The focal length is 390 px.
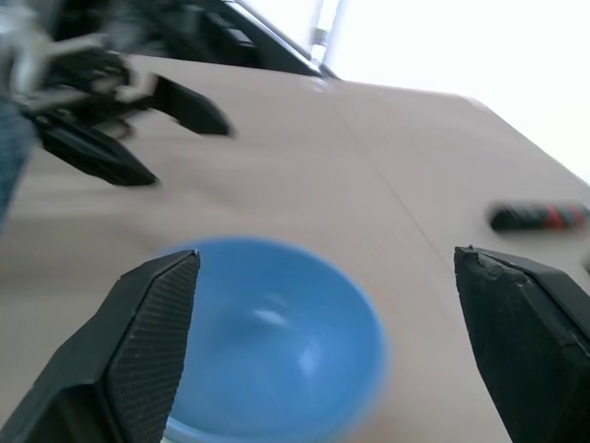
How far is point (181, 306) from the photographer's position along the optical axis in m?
0.087

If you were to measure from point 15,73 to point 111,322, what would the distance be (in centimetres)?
23.9

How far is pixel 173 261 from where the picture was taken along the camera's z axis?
0.282 feet

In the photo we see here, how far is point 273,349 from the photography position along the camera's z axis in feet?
0.872

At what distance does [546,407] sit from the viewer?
65 mm

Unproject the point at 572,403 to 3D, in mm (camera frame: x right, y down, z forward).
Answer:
(43, 28, 60)

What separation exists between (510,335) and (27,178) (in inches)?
15.23

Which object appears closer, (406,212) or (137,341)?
(137,341)

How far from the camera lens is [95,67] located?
0.258 meters

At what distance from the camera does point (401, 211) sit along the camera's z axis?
0.443 m

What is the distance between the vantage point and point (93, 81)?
0.259 meters

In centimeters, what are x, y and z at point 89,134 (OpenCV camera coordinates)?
(-13.3, -5.6, 24.8)

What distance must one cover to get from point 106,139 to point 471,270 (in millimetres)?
239

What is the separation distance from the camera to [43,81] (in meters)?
0.239

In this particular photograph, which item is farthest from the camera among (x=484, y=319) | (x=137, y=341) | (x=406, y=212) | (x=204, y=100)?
(x=406, y=212)

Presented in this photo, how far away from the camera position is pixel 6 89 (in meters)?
0.233

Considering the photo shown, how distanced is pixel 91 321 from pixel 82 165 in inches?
8.90

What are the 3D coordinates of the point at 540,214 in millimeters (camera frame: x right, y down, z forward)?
(280, -8, 442)

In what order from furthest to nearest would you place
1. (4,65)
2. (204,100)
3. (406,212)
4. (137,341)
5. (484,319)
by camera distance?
(406,212) > (204,100) > (4,65) > (484,319) > (137,341)

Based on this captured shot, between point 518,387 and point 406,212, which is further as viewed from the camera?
point 406,212

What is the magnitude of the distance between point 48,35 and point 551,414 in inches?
11.61

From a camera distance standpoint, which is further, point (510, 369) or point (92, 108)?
point (92, 108)

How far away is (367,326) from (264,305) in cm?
7.9
